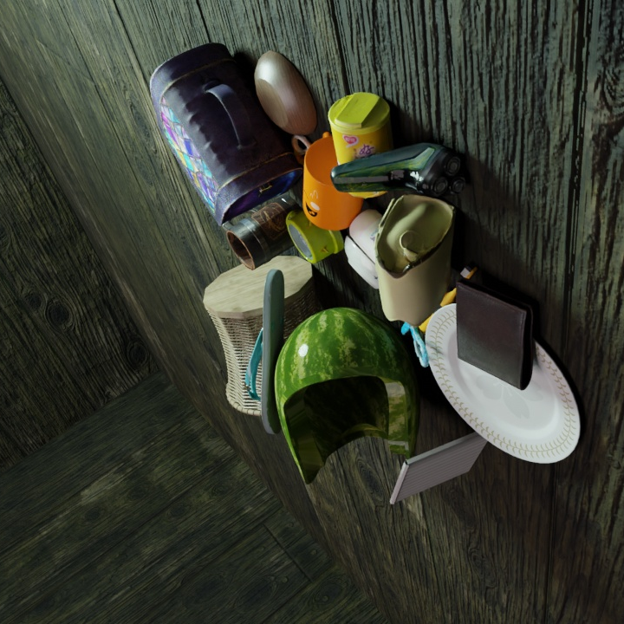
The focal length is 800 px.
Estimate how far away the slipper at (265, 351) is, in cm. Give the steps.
Edges: (271, 269), (266, 431)
True size across the view ~ 24.9 cm
Apparent size = sqrt((271 - 266)**2 + (431 - 269)**2) = 162 px
Depth = focal length * true size / apparent size = 800 * 24.9 / 162 = 123.0 cm
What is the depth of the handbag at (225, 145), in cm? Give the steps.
Edges: (170, 58), (263, 203)
True size across the view ~ 24.2 cm
Apparent size = sqrt((263 - 170)**2 + (203 - 58)**2) = 172 px
Depth = focal length * true size / apparent size = 800 * 24.2 / 172 = 112.6 cm
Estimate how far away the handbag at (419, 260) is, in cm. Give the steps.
Edges: (417, 194), (412, 325)
True size across the view ~ 15.0 cm
Apparent size = sqrt((417 - 412)**2 + (325 - 194)**2) = 131 px
Depth = focal length * true size / apparent size = 800 * 15.0 / 131 = 91.6 cm
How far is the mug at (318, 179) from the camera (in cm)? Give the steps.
Edges: (307, 149), (347, 228)
True size across the view ~ 11.3 cm
Apparent size = sqrt((347 - 307)**2 + (228 - 149)**2) = 89 px
Depth = focal length * true size / apparent size = 800 * 11.3 / 89 = 101.6 cm
